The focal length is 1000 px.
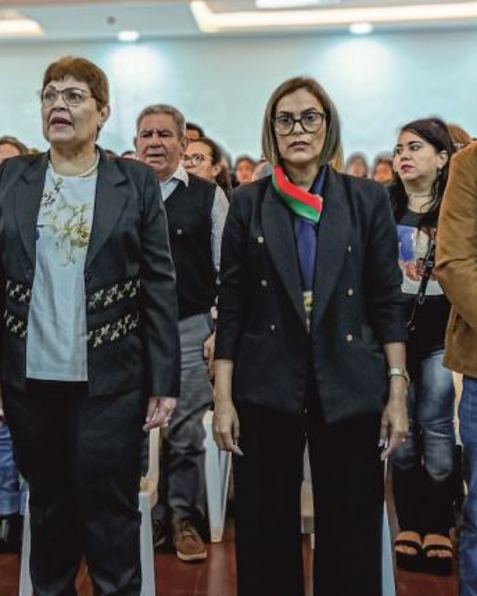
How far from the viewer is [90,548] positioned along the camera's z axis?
8.65 ft

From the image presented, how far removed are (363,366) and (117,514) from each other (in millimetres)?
762

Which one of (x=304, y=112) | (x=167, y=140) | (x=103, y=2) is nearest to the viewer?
(x=304, y=112)

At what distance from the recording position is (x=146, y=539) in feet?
9.66

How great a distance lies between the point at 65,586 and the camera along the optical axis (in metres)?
2.72

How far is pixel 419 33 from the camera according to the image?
860 cm

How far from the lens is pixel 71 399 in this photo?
101 inches

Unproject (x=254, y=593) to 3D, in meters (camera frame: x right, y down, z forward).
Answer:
(0.04, 0.75, 2.54)

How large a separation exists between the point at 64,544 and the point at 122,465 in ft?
0.99

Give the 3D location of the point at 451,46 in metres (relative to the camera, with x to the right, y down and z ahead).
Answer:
(1.79, -2.13, 8.64)

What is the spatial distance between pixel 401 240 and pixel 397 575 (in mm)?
1188

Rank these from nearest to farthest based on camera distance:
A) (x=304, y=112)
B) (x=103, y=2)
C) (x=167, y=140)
(x=304, y=112)
(x=167, y=140)
(x=103, y=2)

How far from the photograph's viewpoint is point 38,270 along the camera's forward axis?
100.0 inches

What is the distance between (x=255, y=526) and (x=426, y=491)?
133cm

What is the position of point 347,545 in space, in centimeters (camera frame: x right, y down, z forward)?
(27, 62, 251)

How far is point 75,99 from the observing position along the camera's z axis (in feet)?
8.24

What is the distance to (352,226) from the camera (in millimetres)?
2504

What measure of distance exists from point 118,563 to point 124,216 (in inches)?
36.5

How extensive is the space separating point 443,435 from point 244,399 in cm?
133

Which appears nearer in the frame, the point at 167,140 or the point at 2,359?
the point at 2,359

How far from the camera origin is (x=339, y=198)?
251 centimetres

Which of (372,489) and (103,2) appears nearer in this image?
(372,489)
